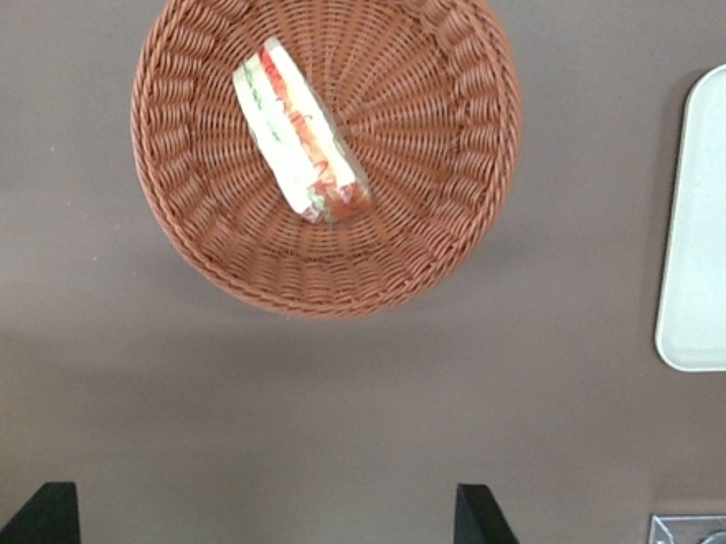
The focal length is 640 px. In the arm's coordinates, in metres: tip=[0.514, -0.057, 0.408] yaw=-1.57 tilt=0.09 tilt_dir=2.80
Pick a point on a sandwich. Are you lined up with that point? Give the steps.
Sandwich: at (299, 132)
Spot straight below the gripper: (316, 233)
Offset right in the picture ≈ -0.008 m
Offset up in the picture ≈ 0.084 m
Picture right, in the arm's axes = (cos(yaw), sin(yaw)) = (cos(-1.57), sin(-1.57)) = (0.001, -1.000)
Picture up, in the arm's axes = (-sin(yaw), cos(yaw)) = (1.000, 0.001)
Move = offset right * picture right + offset up * picture up = -0.008 * (0.001, -1.000) + 0.084 * (1.000, 0.001) = (0.084, 0.008) m
Target = tip + move = (0.514, -0.057) + (0.084, 0.008) = (0.598, -0.049) m
Distance to move = sqrt(0.084^2 + 0.008^2) = 0.084 m
Lined up (within 0.02 m)? 0.084 >= 0.02, so no
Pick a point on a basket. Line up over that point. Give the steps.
Basket: at (447, 198)
Spot straight below the gripper: (316, 233)
Offset right in the picture ≈ 0.107 m
Offset up in the picture ≈ 0.030 m
Picture right, in the arm's axes = (cos(yaw), sin(yaw)) = (cos(-1.57), sin(-1.57)) = (0.001, -1.000)
Picture up, in the arm's axes = (-sin(yaw), cos(yaw)) = (1.000, 0.001)
Move = offset right * picture right + offset up * picture up = 0.107 * (0.001, -1.000) + 0.030 * (1.000, 0.001) = (0.030, -0.107) m
Target = tip + move = (0.514, -0.057) + (0.030, -0.107) = (0.544, -0.164) m
Distance to move = sqrt(0.030^2 + (-0.107)^2) = 0.111 m
Lined up already (within 0.02 m)? 0.111 >= 0.02, so no
